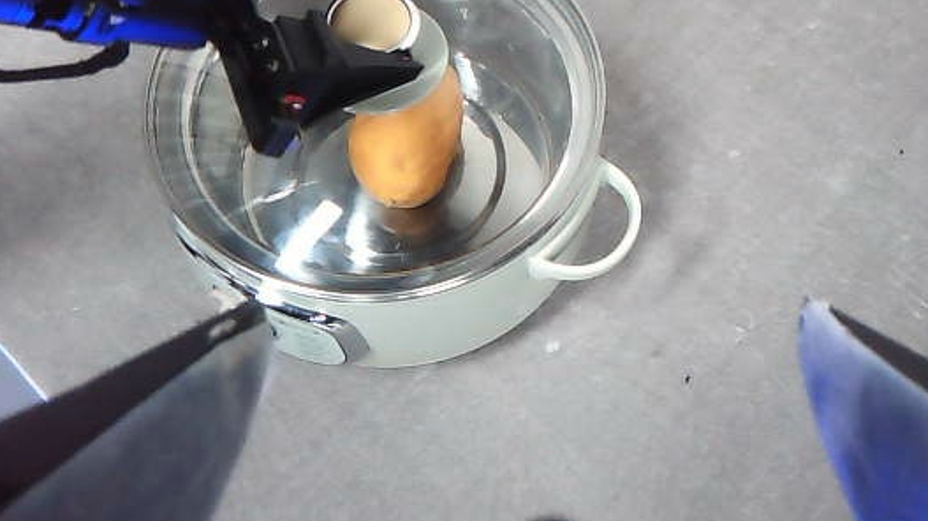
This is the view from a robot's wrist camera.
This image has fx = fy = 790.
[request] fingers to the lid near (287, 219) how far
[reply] 378 millimetres
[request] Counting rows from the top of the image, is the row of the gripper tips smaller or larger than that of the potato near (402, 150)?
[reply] larger
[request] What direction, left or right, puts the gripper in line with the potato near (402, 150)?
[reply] left
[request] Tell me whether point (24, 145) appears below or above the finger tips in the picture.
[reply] above
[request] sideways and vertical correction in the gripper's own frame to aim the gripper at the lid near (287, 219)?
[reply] left 151 millimetres, down 132 millimetres
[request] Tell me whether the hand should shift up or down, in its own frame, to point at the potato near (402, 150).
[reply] down
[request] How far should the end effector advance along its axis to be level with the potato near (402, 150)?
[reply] 309 millimetres
